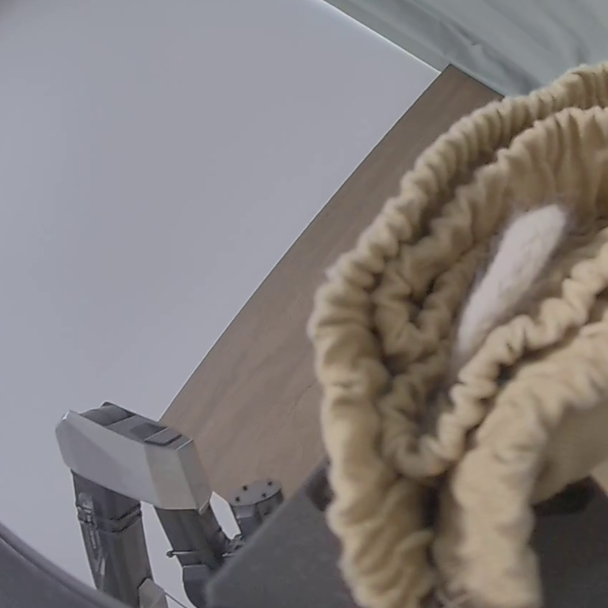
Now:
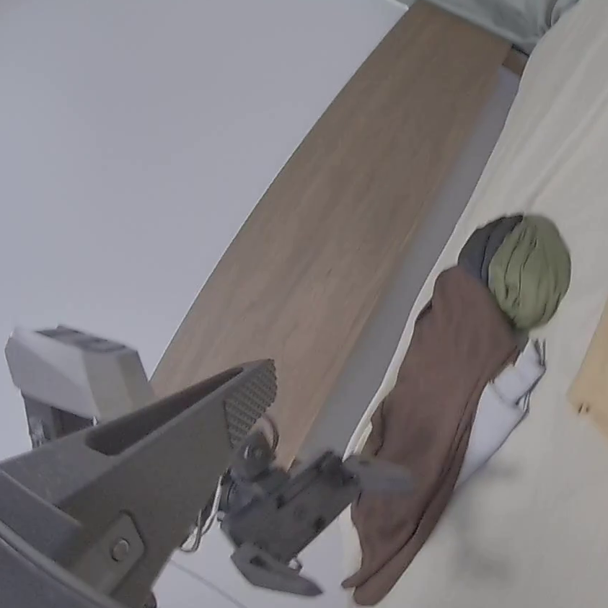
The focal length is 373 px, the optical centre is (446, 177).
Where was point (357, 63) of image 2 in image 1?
[386, 126]
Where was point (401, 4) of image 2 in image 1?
[433, 69]
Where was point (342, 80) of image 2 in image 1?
[371, 142]
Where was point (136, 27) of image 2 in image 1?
[170, 62]
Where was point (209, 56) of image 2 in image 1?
[241, 103]
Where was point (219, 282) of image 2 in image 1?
[236, 334]
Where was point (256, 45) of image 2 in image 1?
[289, 96]
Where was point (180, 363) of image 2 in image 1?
[191, 409]
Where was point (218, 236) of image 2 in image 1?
[238, 288]
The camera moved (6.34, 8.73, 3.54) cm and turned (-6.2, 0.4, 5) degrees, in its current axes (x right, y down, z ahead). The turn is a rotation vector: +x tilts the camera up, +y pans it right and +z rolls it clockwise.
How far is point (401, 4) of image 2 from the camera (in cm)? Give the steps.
Same point in image 1: (433, 69)
Lens distortion: too large to triangulate
Estimated depth: about 133.6 cm
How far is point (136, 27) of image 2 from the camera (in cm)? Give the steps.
Same point in image 1: (170, 62)
Lens distortion: too large to triangulate
Estimated depth: about 102.2 cm
